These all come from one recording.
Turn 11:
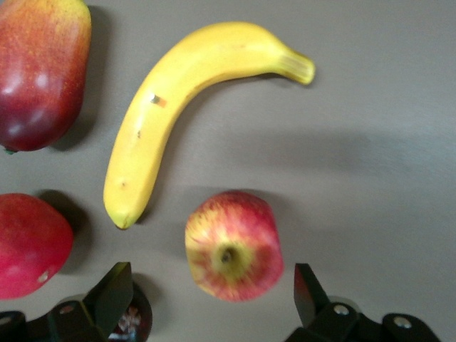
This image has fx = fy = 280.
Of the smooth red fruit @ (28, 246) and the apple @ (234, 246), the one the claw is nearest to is the apple.
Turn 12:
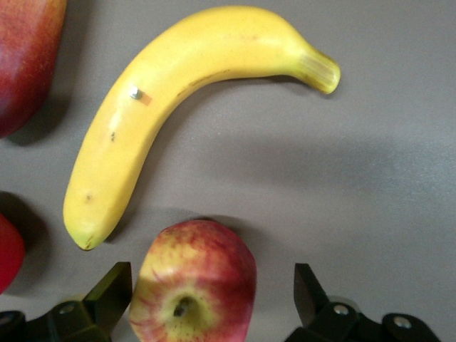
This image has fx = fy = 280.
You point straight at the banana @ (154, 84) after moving 3.0 cm left and 11.1 cm up.
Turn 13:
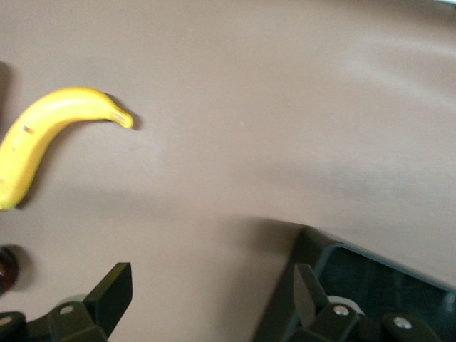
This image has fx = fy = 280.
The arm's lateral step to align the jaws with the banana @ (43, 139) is 20.4 cm left.
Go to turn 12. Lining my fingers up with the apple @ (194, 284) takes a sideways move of 0.7 cm left.
